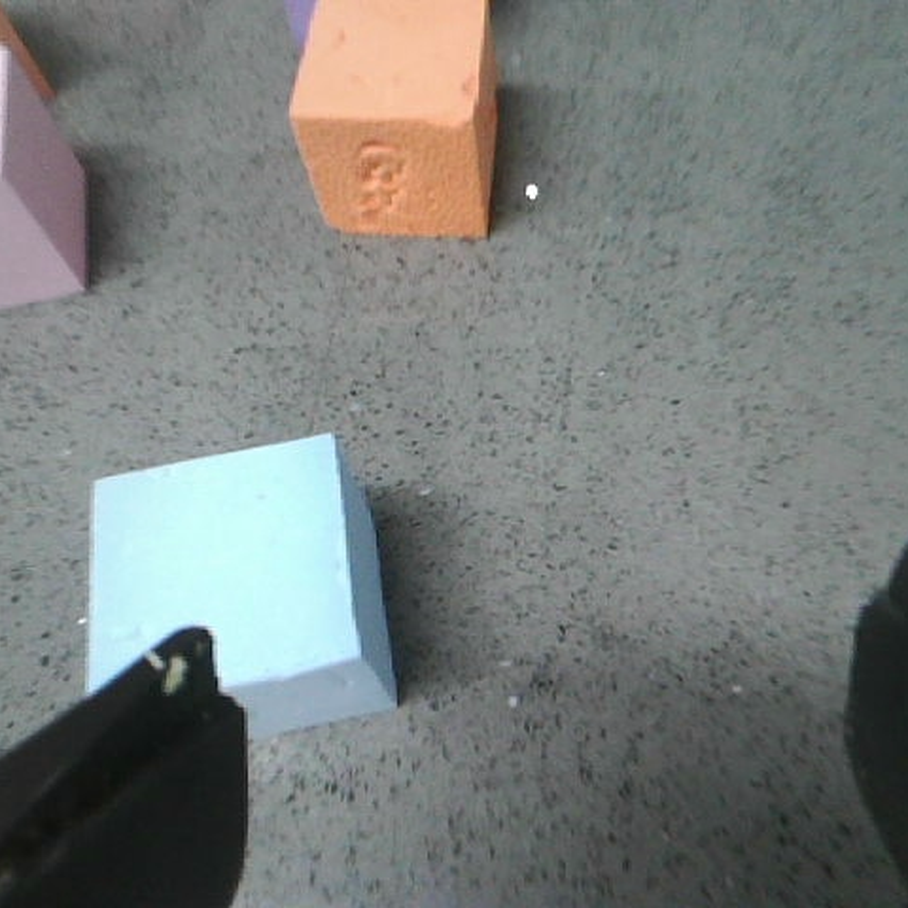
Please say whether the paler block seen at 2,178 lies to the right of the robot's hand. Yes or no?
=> no
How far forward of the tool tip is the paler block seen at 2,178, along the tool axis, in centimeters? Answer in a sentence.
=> The approach-axis offset between the TCP and the paler block seen at 2,178 is 19.6 cm.
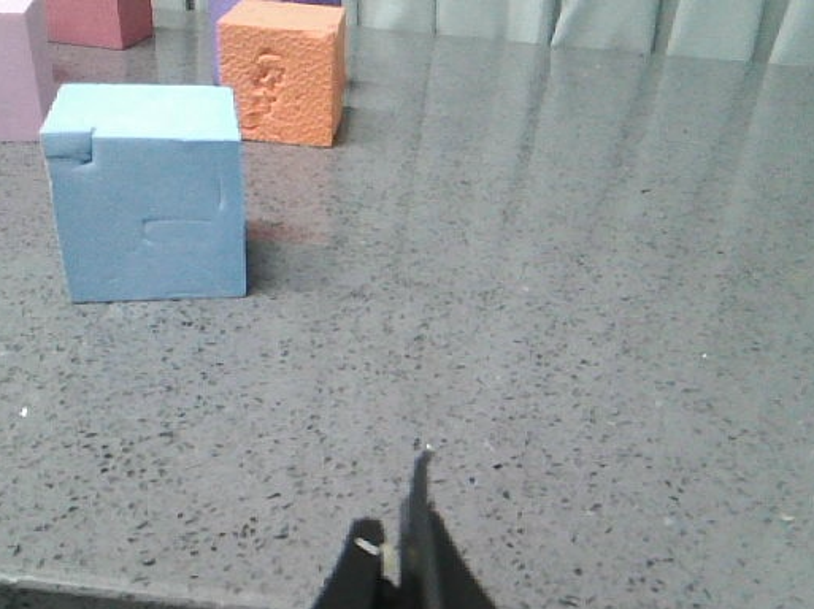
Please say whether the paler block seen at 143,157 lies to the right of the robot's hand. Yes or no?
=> no
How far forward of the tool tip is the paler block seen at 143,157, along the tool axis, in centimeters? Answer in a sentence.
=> The approach-axis offset between the TCP and the paler block seen at 143,157 is 16.1 cm.
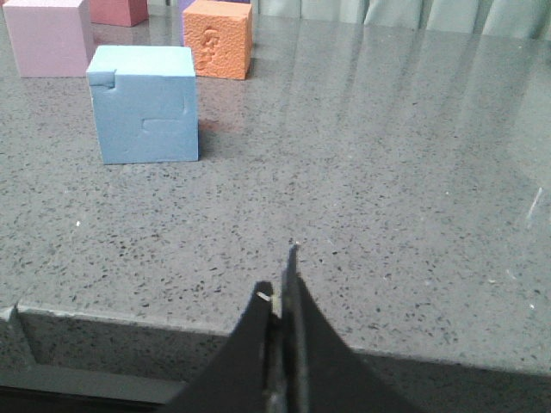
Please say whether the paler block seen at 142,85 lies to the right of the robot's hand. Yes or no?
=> no
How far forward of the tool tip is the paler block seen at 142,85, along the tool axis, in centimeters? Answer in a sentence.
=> The approach-axis offset between the TCP and the paler block seen at 142,85 is 16.1 cm.
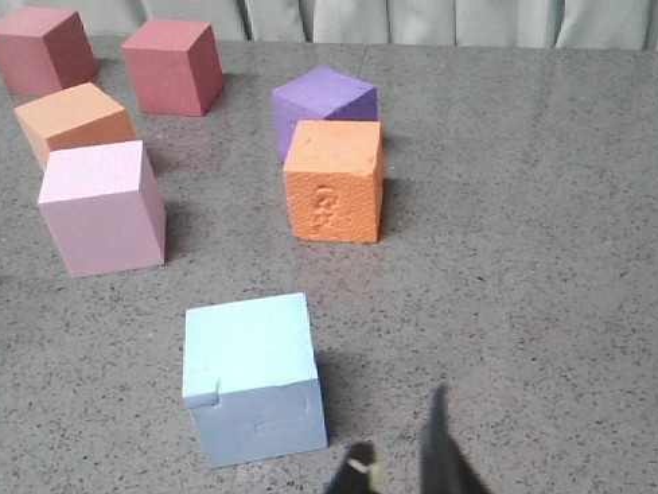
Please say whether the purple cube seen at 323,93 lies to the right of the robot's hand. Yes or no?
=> no
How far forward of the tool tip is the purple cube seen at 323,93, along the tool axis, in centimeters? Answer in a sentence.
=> The approach-axis offset between the TCP and the purple cube seen at 323,93 is 42.5 cm.
